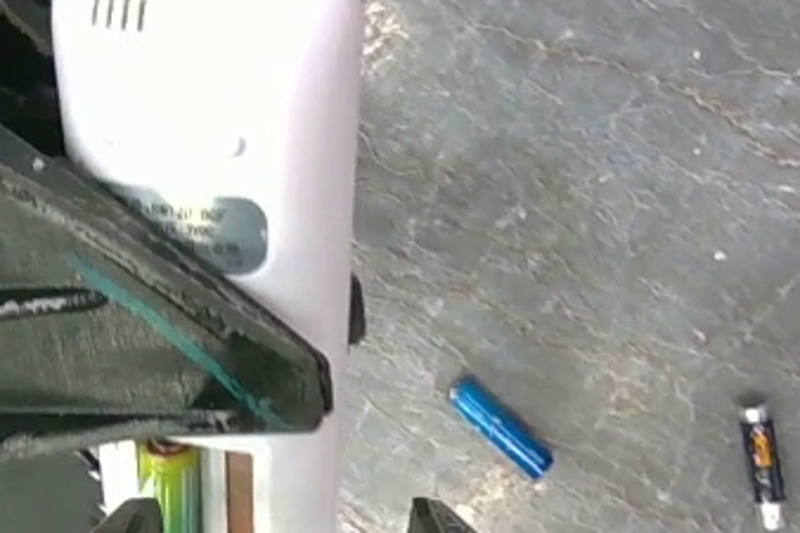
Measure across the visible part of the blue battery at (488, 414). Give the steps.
Actual size: about 4.4 cm
Opposite edges: (454, 383), (548, 470)
Size in the image = sqrt((548 - 454)^2 + (470 - 383)^2) = 128 px
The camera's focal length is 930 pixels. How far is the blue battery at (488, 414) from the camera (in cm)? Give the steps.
Depth = focal length * actual size / size in the image = 930 * 4.4 / 128 = 32.0 cm
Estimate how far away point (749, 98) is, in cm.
28.4
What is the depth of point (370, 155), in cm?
31.6
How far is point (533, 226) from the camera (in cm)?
30.8
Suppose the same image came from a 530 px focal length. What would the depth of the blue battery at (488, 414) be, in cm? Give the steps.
Depth = focal length * actual size / size in the image = 530 * 4.4 / 128 = 18.2 cm
